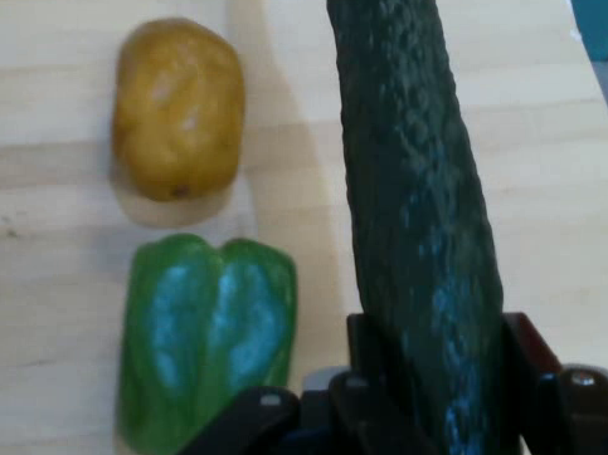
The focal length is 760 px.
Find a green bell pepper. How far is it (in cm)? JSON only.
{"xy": [207, 338], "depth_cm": 25.9}
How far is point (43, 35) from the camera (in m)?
0.406
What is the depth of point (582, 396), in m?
0.127
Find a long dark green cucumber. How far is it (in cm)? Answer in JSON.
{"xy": [413, 189], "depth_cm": 16.8}
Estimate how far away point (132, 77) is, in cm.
33.2
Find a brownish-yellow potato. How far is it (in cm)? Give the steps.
Pixel: (178, 106)
Endpoints: (178, 18), (178, 200)
Span in the image = 200 - 18 = 182 px
Actual span ≈ 8.5 cm
Depth = focal length · actual span / span in the image = 760 · 8.5 / 182 = 35.5 cm
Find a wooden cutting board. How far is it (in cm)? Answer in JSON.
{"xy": [10, 250], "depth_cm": 34.8}
